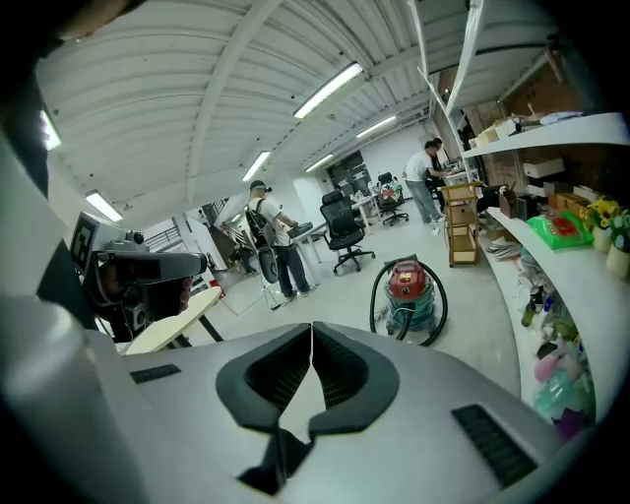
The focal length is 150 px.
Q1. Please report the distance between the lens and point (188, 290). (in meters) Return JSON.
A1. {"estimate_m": 0.17}

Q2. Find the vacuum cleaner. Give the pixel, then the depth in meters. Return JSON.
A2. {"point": [408, 288], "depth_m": 0.77}

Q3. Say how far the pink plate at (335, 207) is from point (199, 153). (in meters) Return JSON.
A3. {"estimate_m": null}

